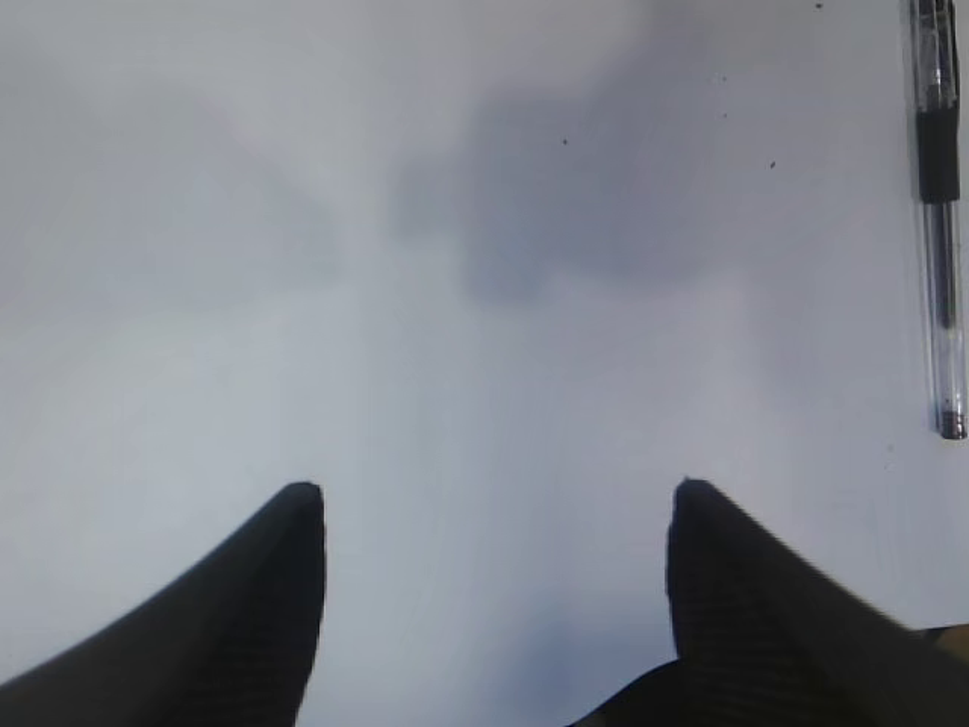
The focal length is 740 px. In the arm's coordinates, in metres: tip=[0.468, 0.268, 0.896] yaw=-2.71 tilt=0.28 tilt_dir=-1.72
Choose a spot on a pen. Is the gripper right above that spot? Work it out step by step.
Pen: at (936, 147)
Where the gripper would land: (434, 386)
Gap right in the picture ≈ 0.165 m
Gap up in the picture ≈ 0.079 m
Picture right, in the arm's axes = (cos(yaw), sin(yaw)) = (cos(-2.71), sin(-2.71)) = (-0.908, -0.418)
Picture up, in the arm's axes = (-sin(yaw), cos(yaw)) = (0.418, -0.908)
Move = gap right × picture right + gap up × picture up = 0.165 × (-0.908, -0.418) + 0.079 × (0.418, -0.908) = (-0.117, -0.141) m
Target = tip + move = (0.468, 0.268) + (-0.117, -0.141) = (0.351, 0.127) m
Length of the move = √((-0.117)² + (-0.141)²) = 0.183 m
Lined up (within 0.02 m)? 0.183 ≥ 0.02, so no
